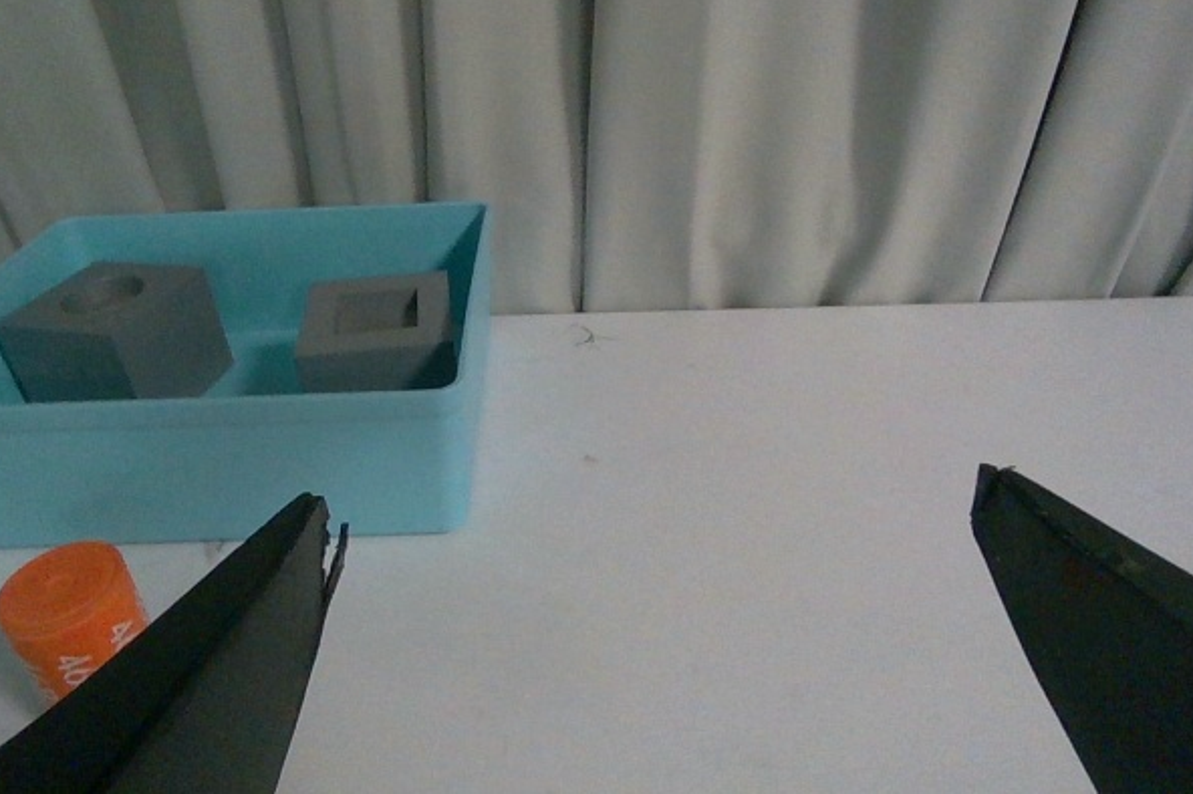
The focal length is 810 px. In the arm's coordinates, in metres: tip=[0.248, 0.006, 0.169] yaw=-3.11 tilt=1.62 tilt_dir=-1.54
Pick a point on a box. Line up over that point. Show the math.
Box: pixel (5, 470)
Going straight down, the gripper lands: below the image
Offset right in the image ~ -0.292 m
Offset up in the image ~ 0.241 m
Image right, in the arm's axes = (cos(yaw), sin(yaw)) = (cos(-3.11), sin(-3.11)) = (-1.000, -0.032)
Image up, in the arm's axes = (-sin(yaw), cos(yaw)) = (0.032, -1.000)
Move = offset right * image right + offset up * image up = -0.292 * (-1.000, -0.032) + 0.241 * (0.032, -1.000) = (0.300, -0.232) m
New position = tip + move = (0.248, 0.006) + (0.300, -0.232) = (0.548, -0.226) m
Distance to move = sqrt(0.300**2 + (-0.232)**2) = 0.379 m
Lined up before the move (within 0.02 m)? 0.379 >= 0.02, so no
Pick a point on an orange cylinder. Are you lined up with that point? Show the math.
Orange cylinder: pixel (67, 611)
Going straight down, the gripper lands: below the image
Offset right in the image ~ -0.198 m
Offset up in the image ~ 0.137 m
Image right, in the arm's axes = (cos(yaw), sin(yaw)) = (cos(-3.11), sin(-3.11)) = (-1.000, -0.032)
Image up, in the arm's axes = (-sin(yaw), cos(yaw)) = (0.032, -1.000)
Move = offset right * image right + offset up * image up = -0.198 * (-1.000, -0.032) + 0.137 * (0.032, -1.000) = (0.202, -0.131) m
New position = tip + move = (0.248, 0.006) + (0.202, -0.131) = (0.450, -0.125) m
Distance to move = sqrt(0.202**2 + (-0.131)**2) = 0.241 m
Lined up (within 0.02 m)? 0.241 >= 0.02, so no
